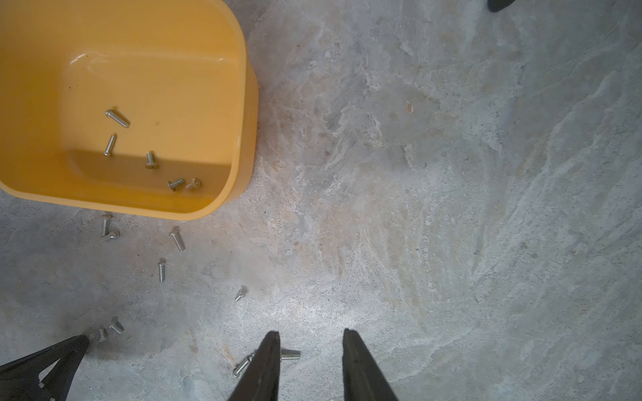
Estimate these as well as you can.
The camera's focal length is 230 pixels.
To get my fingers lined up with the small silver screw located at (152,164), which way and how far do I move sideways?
6.9 in left
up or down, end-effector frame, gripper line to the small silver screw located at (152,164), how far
0.8 in up
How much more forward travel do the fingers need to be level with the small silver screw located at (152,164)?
7.1 in
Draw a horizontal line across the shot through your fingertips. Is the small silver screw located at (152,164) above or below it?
above
